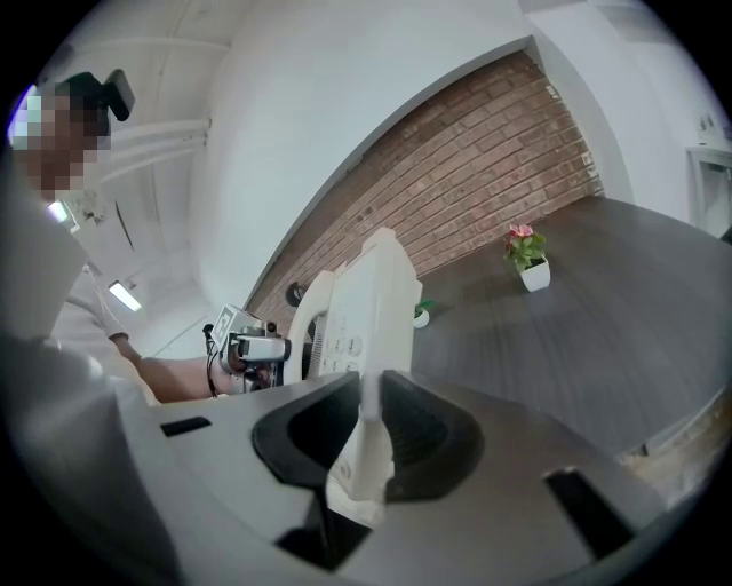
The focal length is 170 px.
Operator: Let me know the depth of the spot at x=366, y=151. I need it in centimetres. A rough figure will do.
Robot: 71 centimetres.
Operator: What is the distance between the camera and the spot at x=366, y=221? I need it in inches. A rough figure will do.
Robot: Maybe 36 inches.
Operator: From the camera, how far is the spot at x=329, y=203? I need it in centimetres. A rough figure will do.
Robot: Around 94 centimetres.
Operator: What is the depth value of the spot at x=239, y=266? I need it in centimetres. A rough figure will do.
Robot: The camera is 155 centimetres from the spot at x=239, y=266.
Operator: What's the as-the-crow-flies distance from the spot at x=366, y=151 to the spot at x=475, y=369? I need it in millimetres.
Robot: Estimated: 947 millimetres.
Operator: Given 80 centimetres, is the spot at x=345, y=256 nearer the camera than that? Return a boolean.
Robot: false
